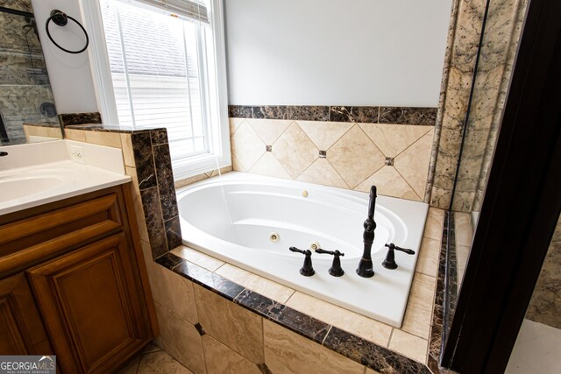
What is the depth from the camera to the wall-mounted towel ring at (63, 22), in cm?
131.7
